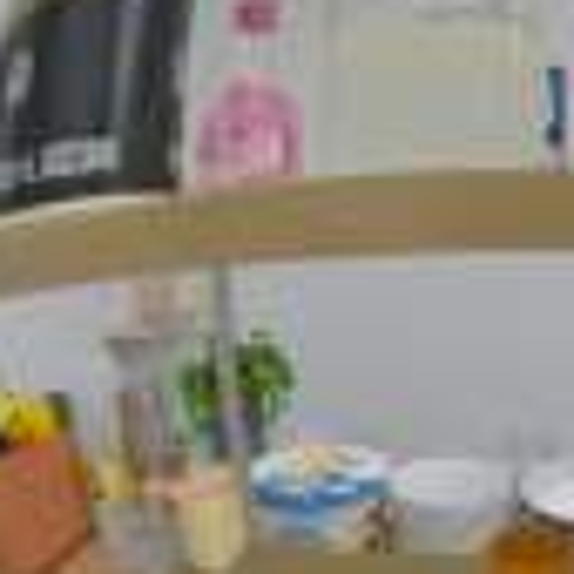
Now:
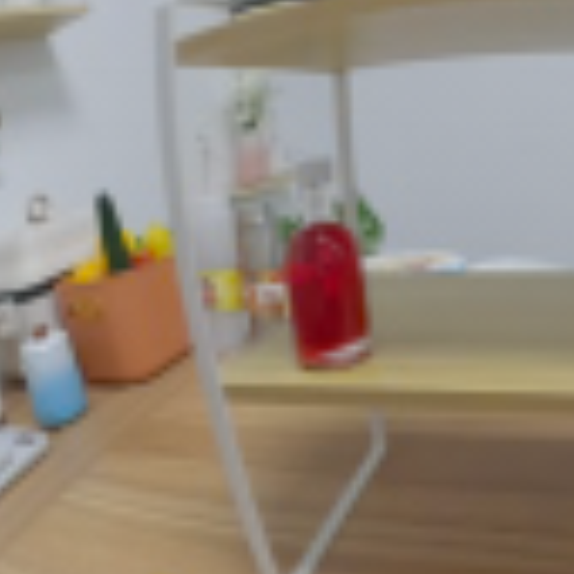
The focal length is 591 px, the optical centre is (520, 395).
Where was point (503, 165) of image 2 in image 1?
[423, 301]
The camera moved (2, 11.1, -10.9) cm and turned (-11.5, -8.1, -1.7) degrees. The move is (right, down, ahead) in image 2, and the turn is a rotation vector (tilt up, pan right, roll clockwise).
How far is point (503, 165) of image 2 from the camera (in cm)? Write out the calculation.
In image 1: (423, 301)
Lens distortion: too large to triangulate
Estimated depth ~ 195.8 cm
